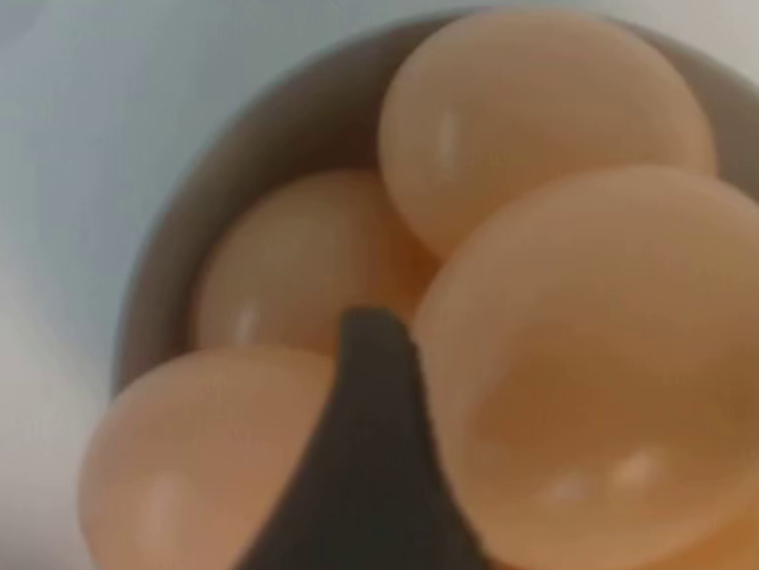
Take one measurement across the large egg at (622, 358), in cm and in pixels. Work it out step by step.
True size ≈ 4.5 cm
Opposite edges: (582, 175), (666, 555)
Apparent size = √((666 - 582)² + (555 - 175)²) = 389 px
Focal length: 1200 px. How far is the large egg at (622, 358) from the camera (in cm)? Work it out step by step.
Distance from the camera = focal length · true size / apparent size = 1200 · 4.5 / 389 = 13.9 cm
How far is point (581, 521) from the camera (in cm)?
13.4
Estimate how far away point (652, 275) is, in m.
0.137
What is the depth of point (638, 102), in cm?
16.9
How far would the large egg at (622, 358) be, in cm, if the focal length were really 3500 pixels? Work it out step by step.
Distance from the camera = focal length · true size / apparent size = 3500 · 4.5 / 389 = 40.5 cm
